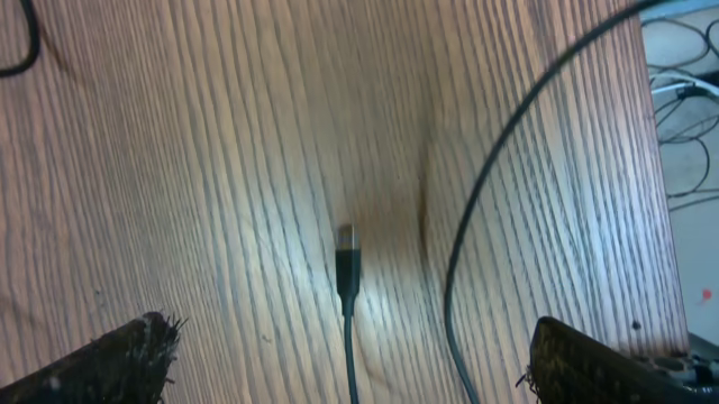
Straight-line distance, point (251, 336) to point (18, 172) in centimetres?
about 18 cm
please estimate depth for point (481, 51)
(Unit: centimetres)
about 21 cm
What is the depth value of point (358, 347) in centimetres?
about 22 cm
How much is the distance from point (393, 227) to point (87, 173) in centimetres?
about 20 cm
Report the depth value at point (87, 173). (Unit: centimetres)
about 23 cm
Length of the straight line joining point (288, 99) and point (358, 347) in centimetres?
about 16 cm
